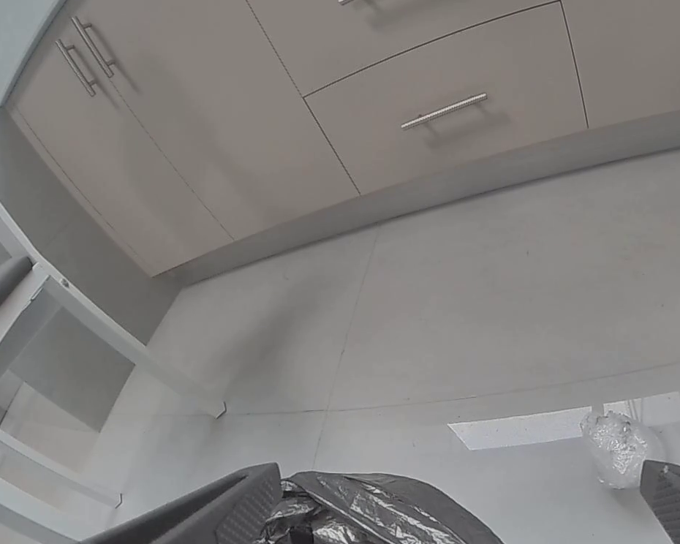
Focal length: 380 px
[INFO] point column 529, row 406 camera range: 39.4 centimetres
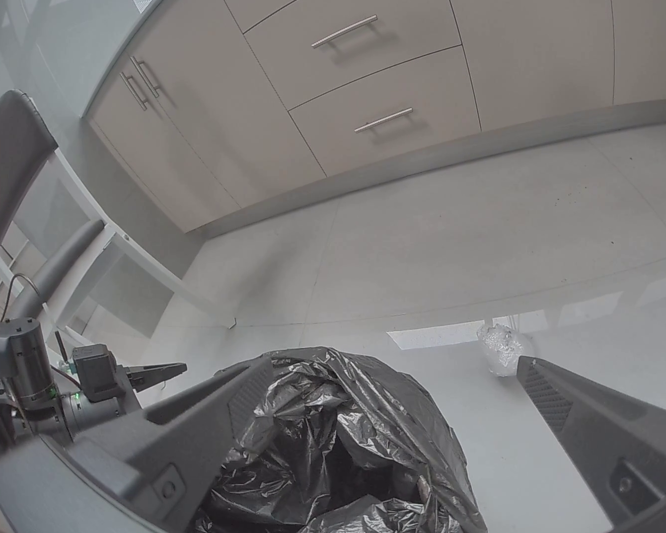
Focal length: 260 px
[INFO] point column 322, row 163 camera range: 71.4 centimetres
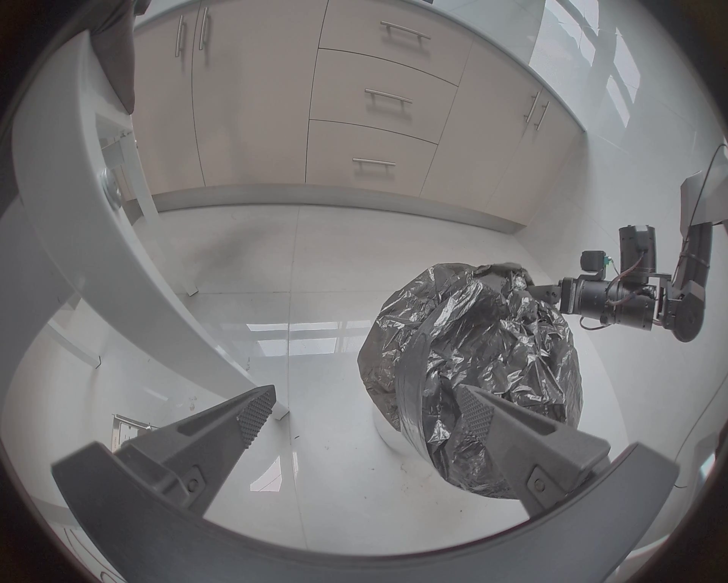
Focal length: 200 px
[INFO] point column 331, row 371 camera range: 36.9 centimetres
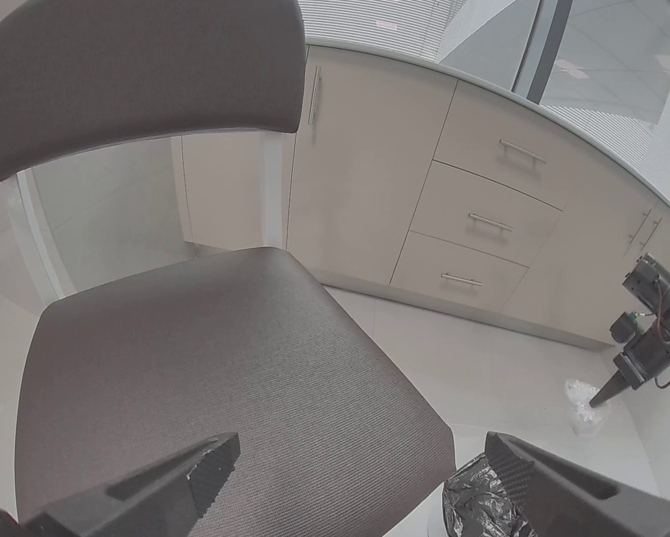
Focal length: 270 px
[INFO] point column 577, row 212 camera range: 63.8 centimetres
